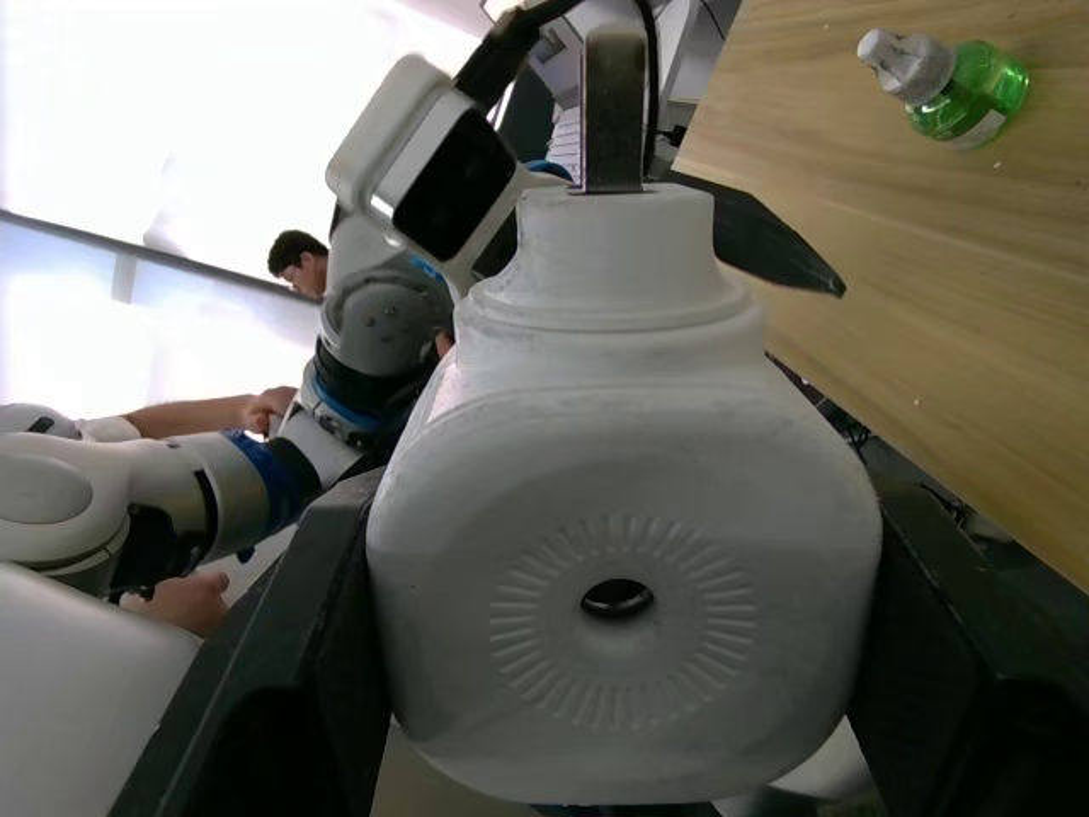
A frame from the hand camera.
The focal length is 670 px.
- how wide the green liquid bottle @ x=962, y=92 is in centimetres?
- around 4.1 centimeters
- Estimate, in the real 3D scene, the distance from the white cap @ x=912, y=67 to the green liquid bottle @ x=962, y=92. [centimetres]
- around 2.8 centimeters
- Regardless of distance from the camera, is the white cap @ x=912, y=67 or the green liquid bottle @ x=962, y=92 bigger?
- the green liquid bottle
